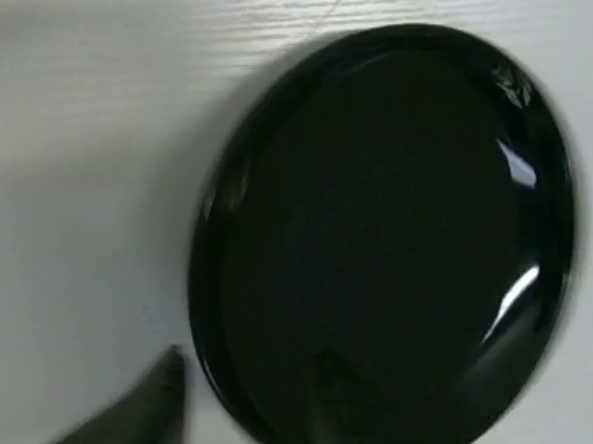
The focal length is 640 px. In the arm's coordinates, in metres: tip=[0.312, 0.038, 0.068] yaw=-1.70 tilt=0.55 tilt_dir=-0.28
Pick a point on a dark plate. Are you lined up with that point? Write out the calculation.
Dark plate: at (386, 230)
Where the gripper would land: (230, 269)
Offset right in the picture: about 0.052 m
Offset up in the picture: about 0.013 m
Picture right, in the arm's axes = (cos(yaw), sin(yaw)) = (cos(-1.70), sin(-1.70)) = (-0.129, -0.992)
Picture up, in the arm's axes = (-sin(yaw), cos(yaw)) = (0.992, -0.129)
Move = offset right * picture right + offset up * picture up = 0.052 * (-0.129, -0.992) + 0.013 * (0.992, -0.129) = (0.006, -0.053) m
Goal = tip + move = (0.312, 0.038) + (0.006, -0.053) = (0.318, -0.015) m
Length of the move = sqrt(0.006^2 + (-0.053)^2) = 0.053 m
Lined up (within 0.02 m)? 0.053 >= 0.02, so no
